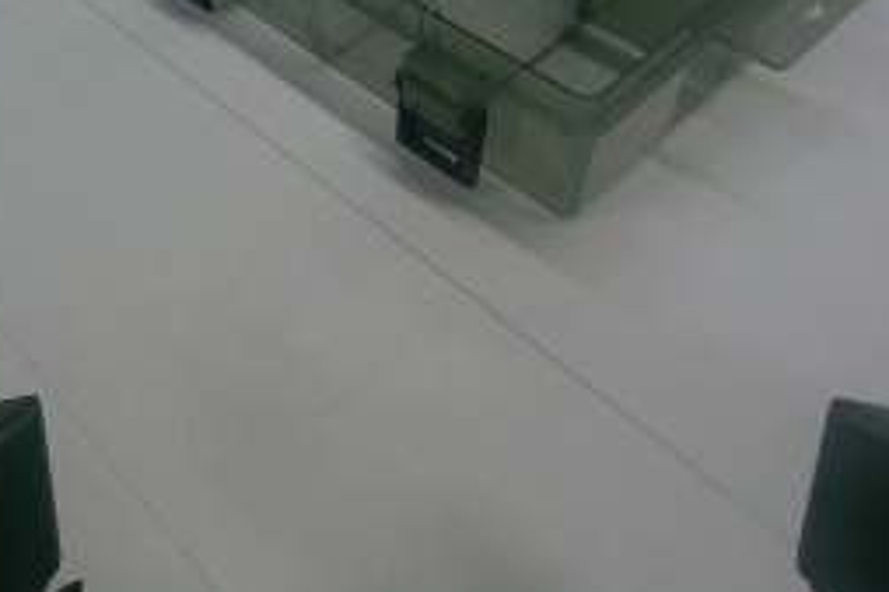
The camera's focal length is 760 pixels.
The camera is 161 mm above the table.
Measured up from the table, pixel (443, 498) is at 0 mm.
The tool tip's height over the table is 58 mm.
